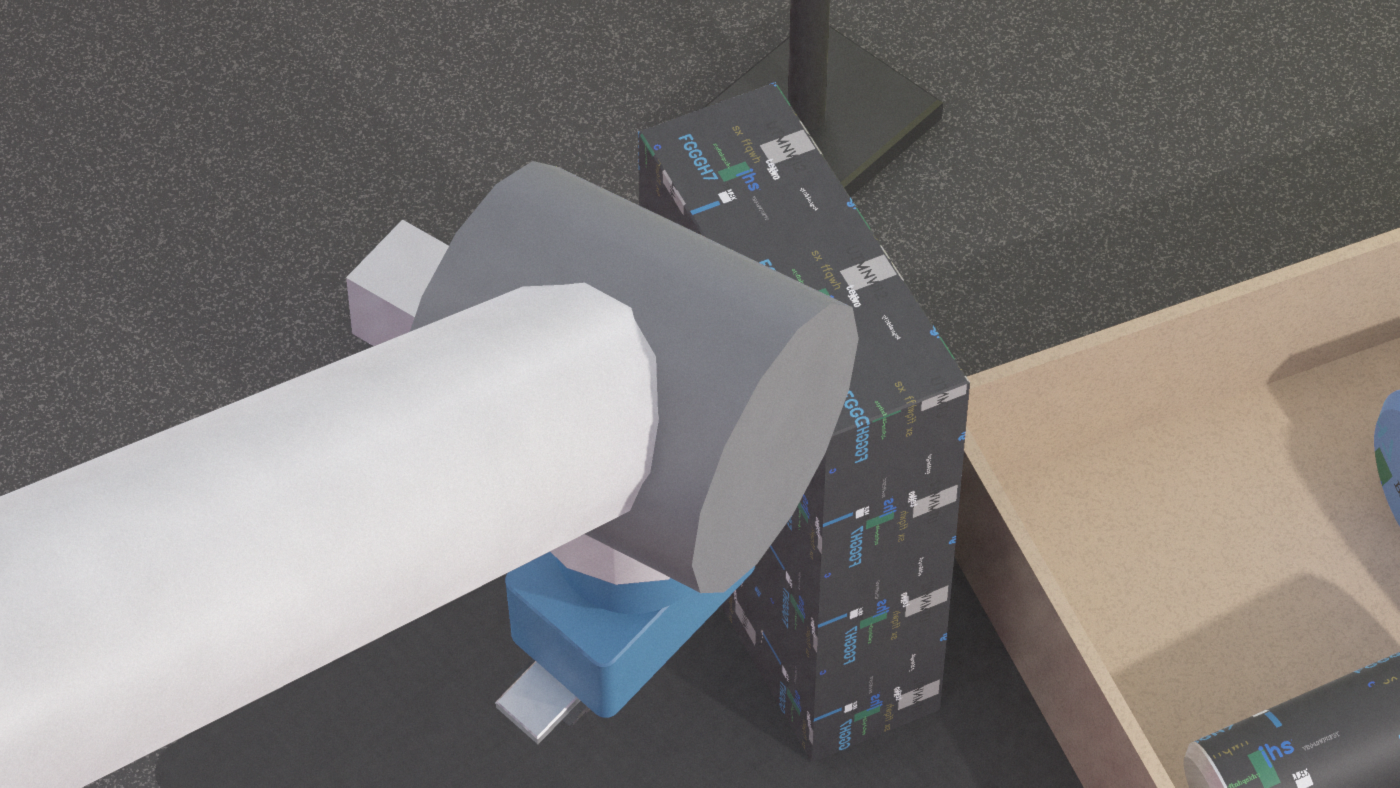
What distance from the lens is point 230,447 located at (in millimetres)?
867

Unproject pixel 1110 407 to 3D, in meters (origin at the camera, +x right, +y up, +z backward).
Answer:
(0.172, -0.006, -1.700)

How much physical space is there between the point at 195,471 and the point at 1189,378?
2.982 ft

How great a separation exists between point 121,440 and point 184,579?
904 mm

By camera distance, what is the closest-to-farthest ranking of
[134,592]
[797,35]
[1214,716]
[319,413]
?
[134,592] → [319,413] → [1214,716] → [797,35]

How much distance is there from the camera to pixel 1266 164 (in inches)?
71.44

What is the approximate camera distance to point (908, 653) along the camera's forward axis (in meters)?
1.594

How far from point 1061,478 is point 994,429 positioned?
4.8 centimetres

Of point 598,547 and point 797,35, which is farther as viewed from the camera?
point 797,35

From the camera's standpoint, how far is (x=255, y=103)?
6.019 ft

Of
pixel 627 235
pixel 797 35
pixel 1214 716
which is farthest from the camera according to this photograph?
pixel 797 35

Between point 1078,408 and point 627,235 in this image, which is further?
point 1078,408

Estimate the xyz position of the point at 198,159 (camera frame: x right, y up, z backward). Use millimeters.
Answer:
(-224, 105, -1815)

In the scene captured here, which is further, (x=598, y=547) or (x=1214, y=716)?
(x=1214, y=716)

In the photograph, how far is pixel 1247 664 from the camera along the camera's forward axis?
165.1cm

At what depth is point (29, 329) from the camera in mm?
1757

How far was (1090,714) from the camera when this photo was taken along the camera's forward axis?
5.189 ft

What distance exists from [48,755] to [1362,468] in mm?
1002

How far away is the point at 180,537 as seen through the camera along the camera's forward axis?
835mm

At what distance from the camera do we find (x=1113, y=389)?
1690 millimetres

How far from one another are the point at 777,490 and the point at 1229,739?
0.559 meters

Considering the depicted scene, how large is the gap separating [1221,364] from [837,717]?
0.785 ft

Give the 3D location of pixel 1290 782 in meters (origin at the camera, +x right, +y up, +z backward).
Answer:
(0.223, -0.147, -1.533)
